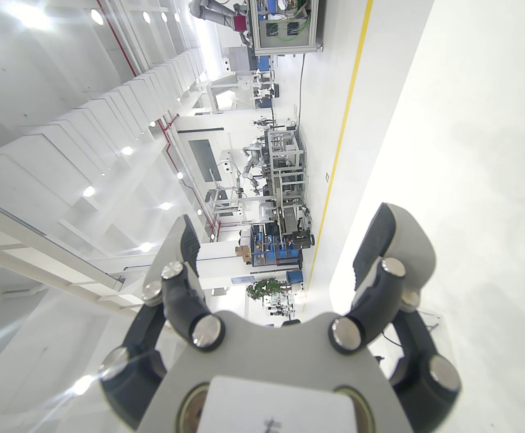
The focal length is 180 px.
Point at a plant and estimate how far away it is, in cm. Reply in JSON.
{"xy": [268, 286], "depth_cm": 602.6}
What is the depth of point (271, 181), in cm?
461.9
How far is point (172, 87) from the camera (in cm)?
435.1
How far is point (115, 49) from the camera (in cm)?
349.8
